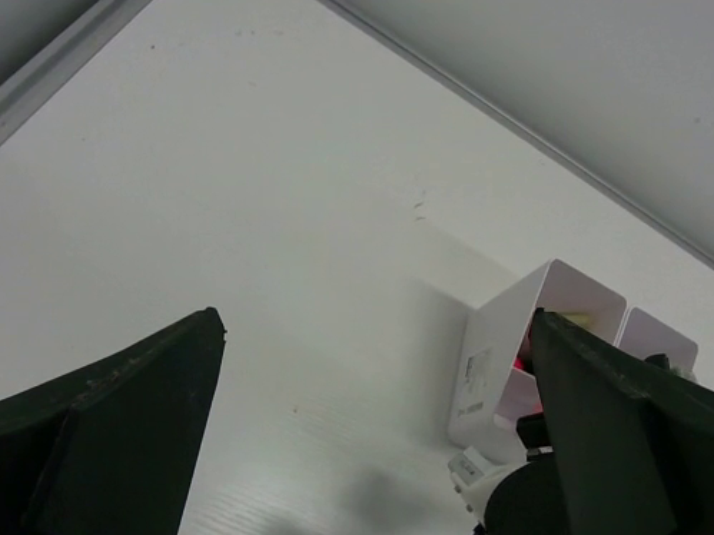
- At what distance from the camera does the surface at 391,374 appear in mm? Use a full sentence.
- The distance between the lens and the surface at 391,374 is 523 millimeters.
- Which of the two, the surface at 258,93 or the surface at 653,509, is further from the camera? Use a full sentence.
- For the surface at 258,93 versus the surface at 653,509, the deeper object is the surface at 258,93.
- Tell which is farther away: the surface at 684,444 or the surface at 329,168. Use a full sentence.
- Comparing the surface at 684,444 with the surface at 329,168, the object at greater depth is the surface at 329,168.
- Now determine: the surface at 381,268 or the surface at 618,276, which is farther from the camera? Use a full sentence.
- Looking at the surface at 381,268 and the surface at 618,276, the one further back is the surface at 618,276.
- What's the as-the-crow-flies distance from the surface at 391,374 to the surface at 618,276 in mm? Use a full sentence.
- From the surface at 391,374 to the surface at 618,276 it is 392 millimeters.
- Can you measure the surface at 329,168 to the surface at 684,444 in mm? Use a full sentence.
- distance from the surface at 329,168 to the surface at 684,444 is roughly 548 millimeters
